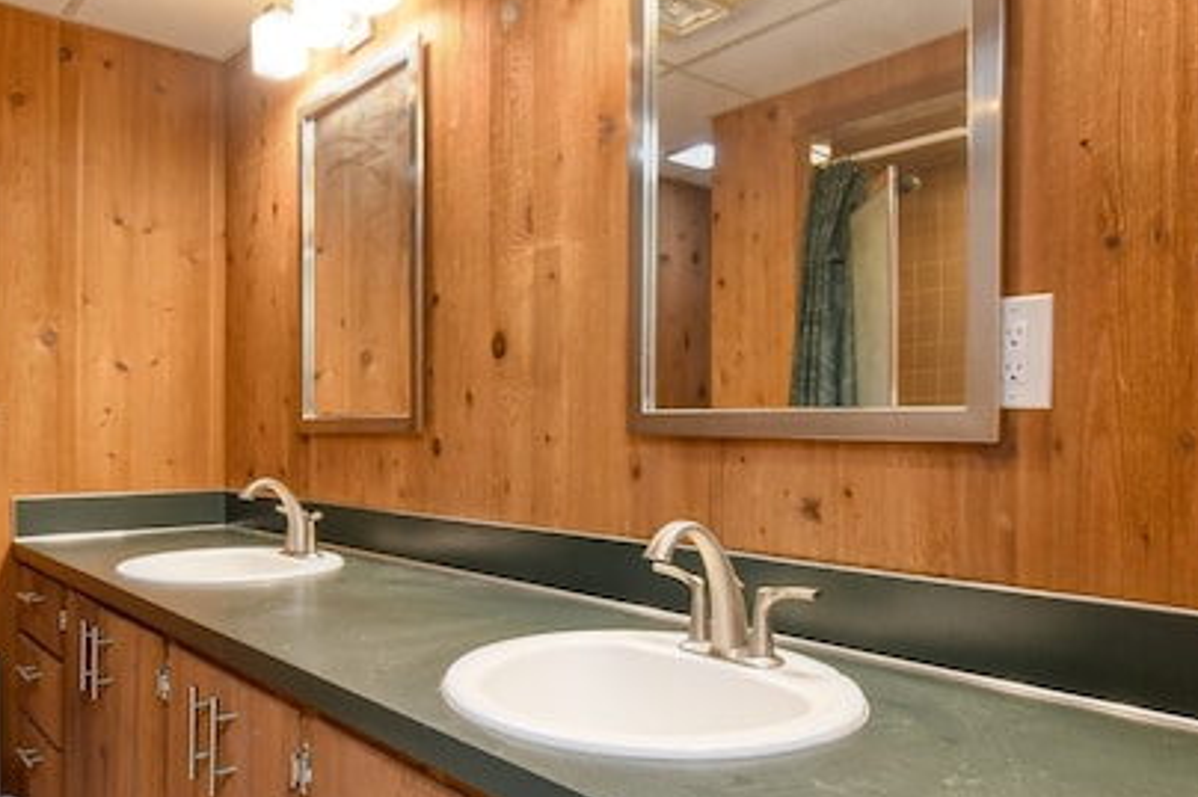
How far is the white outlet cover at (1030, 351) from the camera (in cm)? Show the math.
Endpoints: (1027, 294), (1027, 410)
Real size ≈ 12.9 cm
Size in the image = 410 - 294 = 116 px
Focal length ≈ 920 px
Depth = focal length · real size / size in the image = 920 · 12.9 / 116 = 102.3 cm
